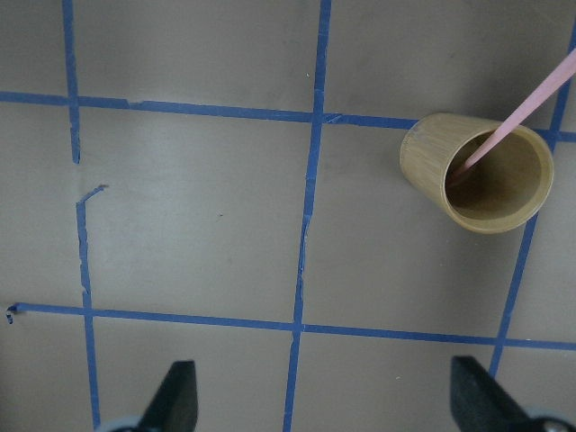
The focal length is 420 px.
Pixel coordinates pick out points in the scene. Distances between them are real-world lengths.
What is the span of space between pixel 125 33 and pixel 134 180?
0.471 ft

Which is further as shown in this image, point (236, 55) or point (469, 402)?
point (236, 55)

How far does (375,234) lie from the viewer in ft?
1.49

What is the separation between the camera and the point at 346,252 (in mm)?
460

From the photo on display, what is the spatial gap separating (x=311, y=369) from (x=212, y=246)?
19.3 centimetres

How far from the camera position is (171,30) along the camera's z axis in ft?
1.30

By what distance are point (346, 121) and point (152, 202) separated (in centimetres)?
22.1

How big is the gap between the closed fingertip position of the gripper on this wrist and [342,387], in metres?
0.39

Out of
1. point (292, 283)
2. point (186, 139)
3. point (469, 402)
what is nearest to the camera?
point (469, 402)

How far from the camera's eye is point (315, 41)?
39.8 cm

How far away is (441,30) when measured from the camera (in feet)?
1.29

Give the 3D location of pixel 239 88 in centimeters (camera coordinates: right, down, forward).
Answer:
(-4.9, -12.5, 41.2)

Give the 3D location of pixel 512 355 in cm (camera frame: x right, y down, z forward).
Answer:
(26.3, 16.4, 49.3)

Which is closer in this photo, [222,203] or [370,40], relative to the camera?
[370,40]

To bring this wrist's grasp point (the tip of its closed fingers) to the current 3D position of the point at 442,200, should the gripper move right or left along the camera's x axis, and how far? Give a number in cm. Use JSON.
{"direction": "right", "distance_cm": 10.1}

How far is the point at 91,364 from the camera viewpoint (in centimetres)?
51.0

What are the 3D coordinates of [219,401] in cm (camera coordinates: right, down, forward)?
(-8.8, 23.2, 52.1)

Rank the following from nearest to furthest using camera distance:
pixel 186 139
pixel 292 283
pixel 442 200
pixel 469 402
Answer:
pixel 469 402 → pixel 442 200 → pixel 186 139 → pixel 292 283

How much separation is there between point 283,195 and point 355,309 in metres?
0.16

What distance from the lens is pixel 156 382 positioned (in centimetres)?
51.5

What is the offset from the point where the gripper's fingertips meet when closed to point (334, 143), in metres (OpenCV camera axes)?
(0.033, -0.131, 0.265)

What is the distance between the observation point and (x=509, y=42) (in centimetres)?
39.4

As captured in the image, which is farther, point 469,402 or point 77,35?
point 77,35

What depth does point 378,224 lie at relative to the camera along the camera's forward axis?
45.0 cm

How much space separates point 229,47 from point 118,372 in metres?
0.40

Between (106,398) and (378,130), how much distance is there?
459mm

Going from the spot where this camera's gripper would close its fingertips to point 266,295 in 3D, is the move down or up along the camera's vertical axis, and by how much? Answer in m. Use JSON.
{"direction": "down", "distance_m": 0.033}
